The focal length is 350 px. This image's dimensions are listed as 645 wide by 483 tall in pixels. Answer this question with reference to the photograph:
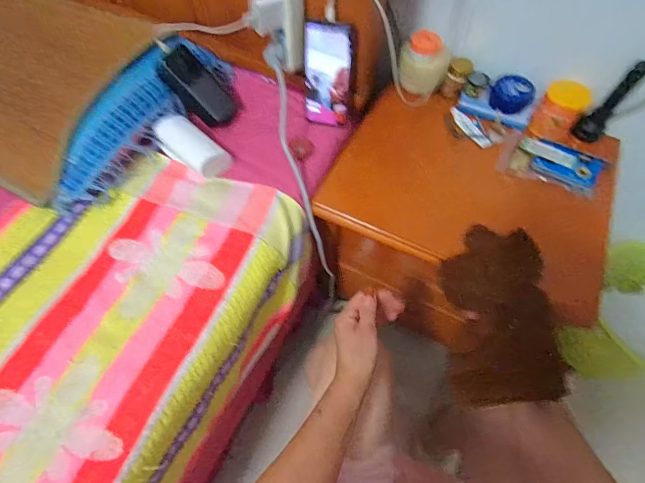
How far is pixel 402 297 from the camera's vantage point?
2.394 feet

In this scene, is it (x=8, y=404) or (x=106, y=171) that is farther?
(x=106, y=171)

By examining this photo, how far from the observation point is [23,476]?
1.279 ft

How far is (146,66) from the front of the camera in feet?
1.855

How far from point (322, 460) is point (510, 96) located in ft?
2.146

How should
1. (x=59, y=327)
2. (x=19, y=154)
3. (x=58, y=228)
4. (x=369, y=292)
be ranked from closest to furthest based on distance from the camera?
(x=369, y=292) → (x=59, y=327) → (x=58, y=228) → (x=19, y=154)

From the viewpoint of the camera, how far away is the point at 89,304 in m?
0.481

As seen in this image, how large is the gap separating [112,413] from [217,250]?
0.237m

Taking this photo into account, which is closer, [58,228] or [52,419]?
[52,419]

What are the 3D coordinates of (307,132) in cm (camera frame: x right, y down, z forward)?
(-2.6, -19.0, 61.1)

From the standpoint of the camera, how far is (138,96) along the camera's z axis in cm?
56.2

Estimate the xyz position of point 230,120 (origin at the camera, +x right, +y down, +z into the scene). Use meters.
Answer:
(-0.172, -0.226, 0.651)

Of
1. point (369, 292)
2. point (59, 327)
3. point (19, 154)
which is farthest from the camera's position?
point (19, 154)

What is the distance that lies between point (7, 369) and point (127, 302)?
157 mm

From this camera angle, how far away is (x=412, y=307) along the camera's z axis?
722 millimetres

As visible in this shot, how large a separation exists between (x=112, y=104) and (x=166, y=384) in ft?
1.406

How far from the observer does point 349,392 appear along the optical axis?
0.372 m

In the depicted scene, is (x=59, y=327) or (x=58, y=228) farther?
(x=58, y=228)

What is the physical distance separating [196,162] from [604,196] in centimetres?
66.1

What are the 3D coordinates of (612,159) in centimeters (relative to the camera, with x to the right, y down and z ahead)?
(52.4, -14.8, 63.0)

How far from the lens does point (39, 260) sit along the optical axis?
0.518 m

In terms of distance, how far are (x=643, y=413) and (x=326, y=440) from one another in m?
0.789

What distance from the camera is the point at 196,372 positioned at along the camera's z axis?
45.9 cm
